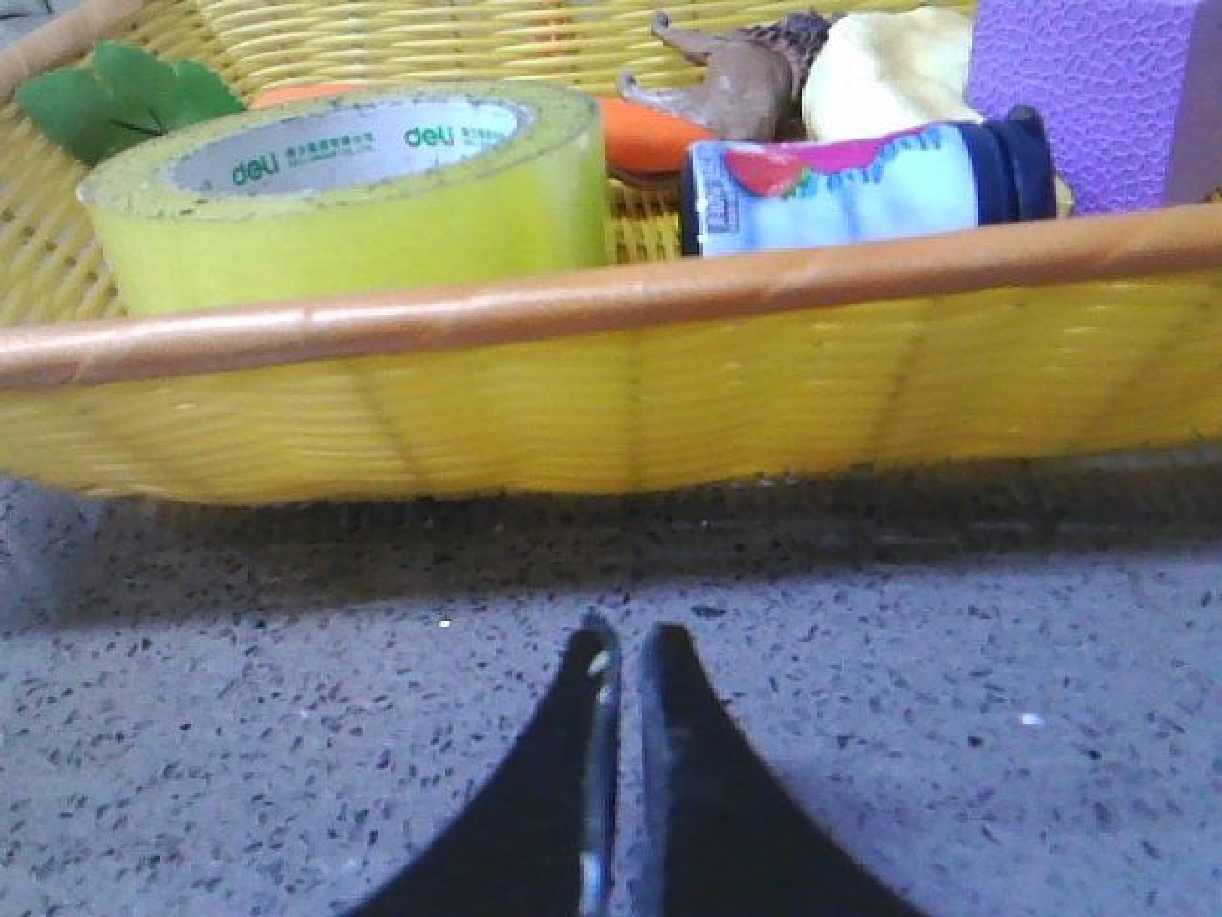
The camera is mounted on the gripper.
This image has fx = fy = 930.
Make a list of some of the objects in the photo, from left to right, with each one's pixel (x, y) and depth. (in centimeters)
- yellow tape roll: [363, 190]; 17.3 cm
- orange carrot: [642, 140]; 28.9 cm
- yellow basket: [655, 369]; 14.6 cm
- cream colored dumpling: [877, 73]; 27.3 cm
- small blue can: [940, 176]; 20.5 cm
- purple block: [1127, 94]; 24.2 cm

